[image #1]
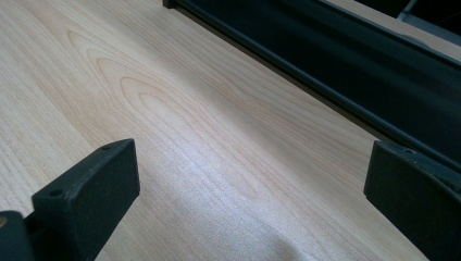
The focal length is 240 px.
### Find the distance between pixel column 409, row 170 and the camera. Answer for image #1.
7.4 centimetres

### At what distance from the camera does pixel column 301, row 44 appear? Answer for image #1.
32.7 centimetres

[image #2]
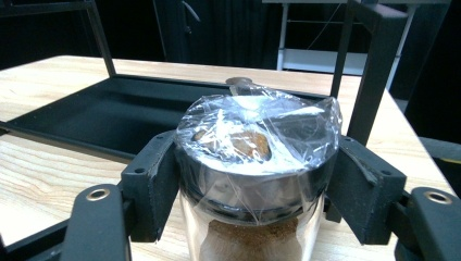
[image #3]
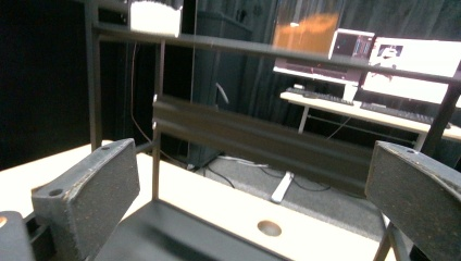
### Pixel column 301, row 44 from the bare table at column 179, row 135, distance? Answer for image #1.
22.4 centimetres

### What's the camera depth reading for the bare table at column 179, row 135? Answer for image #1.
20.7 centimetres

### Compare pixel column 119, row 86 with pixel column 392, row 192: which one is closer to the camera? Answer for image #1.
pixel column 392, row 192

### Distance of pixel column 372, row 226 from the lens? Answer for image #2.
7.0 centimetres

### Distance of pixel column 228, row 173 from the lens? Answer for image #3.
201.8 centimetres

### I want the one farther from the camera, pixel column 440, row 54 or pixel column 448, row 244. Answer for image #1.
pixel column 440, row 54

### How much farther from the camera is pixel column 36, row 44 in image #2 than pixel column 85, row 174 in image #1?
110.6 centimetres

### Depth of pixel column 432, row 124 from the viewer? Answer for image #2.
90.7 centimetres

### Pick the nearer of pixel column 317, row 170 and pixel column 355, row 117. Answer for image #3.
pixel column 317, row 170

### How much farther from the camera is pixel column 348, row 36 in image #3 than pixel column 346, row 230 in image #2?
153.3 centimetres

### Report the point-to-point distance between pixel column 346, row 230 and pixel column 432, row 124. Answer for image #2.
100.9 centimetres

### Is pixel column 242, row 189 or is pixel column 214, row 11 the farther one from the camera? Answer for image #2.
pixel column 214, row 11

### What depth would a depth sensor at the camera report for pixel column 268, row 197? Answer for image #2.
6.9 centimetres

